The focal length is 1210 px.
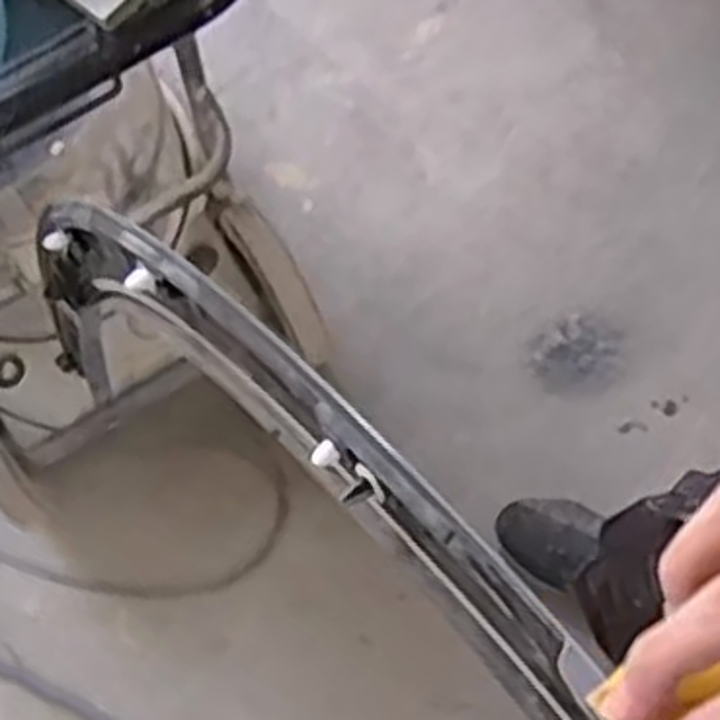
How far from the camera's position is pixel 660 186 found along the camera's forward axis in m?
1.510

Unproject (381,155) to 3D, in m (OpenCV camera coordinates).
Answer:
(0.024, -0.241, 1.501)

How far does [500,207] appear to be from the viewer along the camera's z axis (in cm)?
144.4

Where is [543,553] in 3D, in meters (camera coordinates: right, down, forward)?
(0.199, 0.211, 1.304)

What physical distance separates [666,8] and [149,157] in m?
0.687

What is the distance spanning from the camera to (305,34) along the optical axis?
155.8 cm

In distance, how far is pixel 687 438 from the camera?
137.2cm

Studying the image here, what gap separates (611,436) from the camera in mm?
1404

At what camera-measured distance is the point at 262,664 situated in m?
1.318

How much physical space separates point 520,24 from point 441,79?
10.9cm

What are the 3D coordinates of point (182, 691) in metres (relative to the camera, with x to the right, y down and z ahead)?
(-0.195, 0.364, 1.284)

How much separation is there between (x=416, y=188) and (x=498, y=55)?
0.204 metres

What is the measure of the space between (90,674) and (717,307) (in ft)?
2.677

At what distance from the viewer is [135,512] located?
135.2 centimetres

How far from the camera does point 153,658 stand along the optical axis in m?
1.288

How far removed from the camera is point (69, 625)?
133.7 cm
